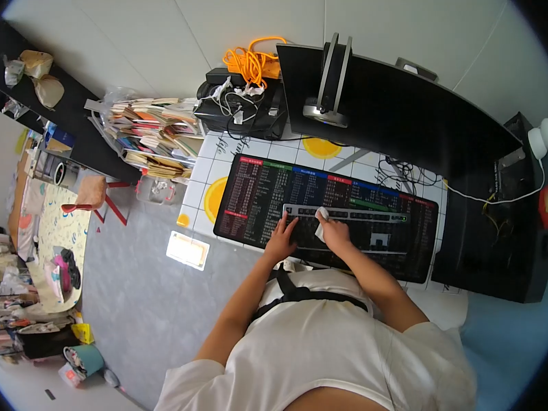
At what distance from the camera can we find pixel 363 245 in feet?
1.967

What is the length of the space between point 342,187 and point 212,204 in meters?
0.431

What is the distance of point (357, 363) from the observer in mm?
178

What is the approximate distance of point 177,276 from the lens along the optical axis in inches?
60.24

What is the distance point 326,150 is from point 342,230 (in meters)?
0.283

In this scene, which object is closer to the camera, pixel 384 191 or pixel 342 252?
pixel 342 252

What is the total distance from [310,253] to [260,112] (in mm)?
447

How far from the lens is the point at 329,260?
637 mm

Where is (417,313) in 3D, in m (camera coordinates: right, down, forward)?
(0.254, 0.189, 0.272)

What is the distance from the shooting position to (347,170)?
2.131 ft

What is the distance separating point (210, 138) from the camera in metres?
0.739

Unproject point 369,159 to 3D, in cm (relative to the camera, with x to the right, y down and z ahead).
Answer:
(31.8, -15.1, 64.0)

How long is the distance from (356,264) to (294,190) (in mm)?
305

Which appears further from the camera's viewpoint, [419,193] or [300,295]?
[419,193]

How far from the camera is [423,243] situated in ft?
1.877

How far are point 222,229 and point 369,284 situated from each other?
0.482m

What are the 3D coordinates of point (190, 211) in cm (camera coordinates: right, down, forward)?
(-29.4, 2.1, 70.6)

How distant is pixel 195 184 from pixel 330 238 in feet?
1.614

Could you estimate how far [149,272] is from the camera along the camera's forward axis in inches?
65.51

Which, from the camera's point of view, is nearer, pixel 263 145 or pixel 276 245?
pixel 276 245

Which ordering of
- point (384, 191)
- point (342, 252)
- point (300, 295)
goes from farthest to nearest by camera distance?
point (384, 191) > point (342, 252) > point (300, 295)

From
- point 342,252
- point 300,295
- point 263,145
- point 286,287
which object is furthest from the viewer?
point 263,145

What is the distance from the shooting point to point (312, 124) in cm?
61.7
